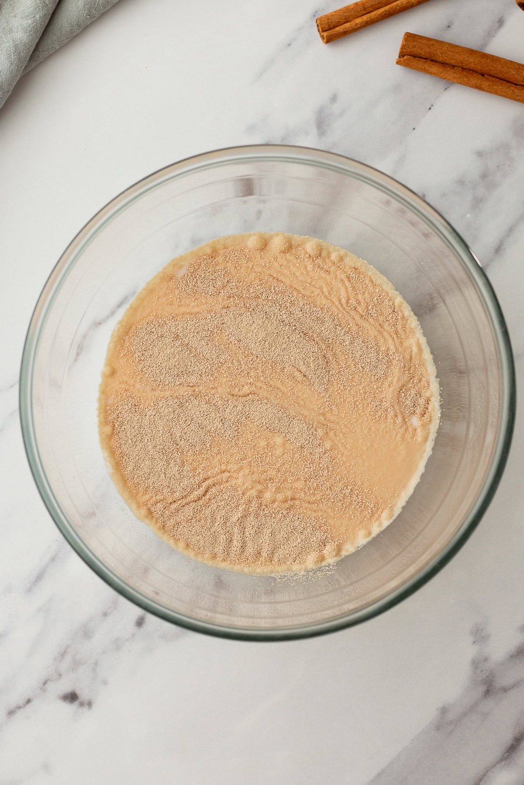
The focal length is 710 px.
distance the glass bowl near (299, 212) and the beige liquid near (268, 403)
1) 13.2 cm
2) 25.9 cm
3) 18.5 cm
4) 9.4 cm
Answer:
4
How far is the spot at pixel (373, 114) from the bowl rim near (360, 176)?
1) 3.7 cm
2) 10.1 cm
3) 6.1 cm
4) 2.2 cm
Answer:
1
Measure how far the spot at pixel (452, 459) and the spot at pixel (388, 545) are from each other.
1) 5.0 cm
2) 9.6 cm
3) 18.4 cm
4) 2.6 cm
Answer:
1
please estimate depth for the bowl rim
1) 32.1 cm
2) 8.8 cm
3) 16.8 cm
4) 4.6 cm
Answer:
1
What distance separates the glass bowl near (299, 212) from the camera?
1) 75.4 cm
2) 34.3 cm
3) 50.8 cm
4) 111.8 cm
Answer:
2
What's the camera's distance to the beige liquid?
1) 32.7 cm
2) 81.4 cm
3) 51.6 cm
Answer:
1
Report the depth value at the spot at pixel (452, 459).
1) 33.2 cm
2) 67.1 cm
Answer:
1
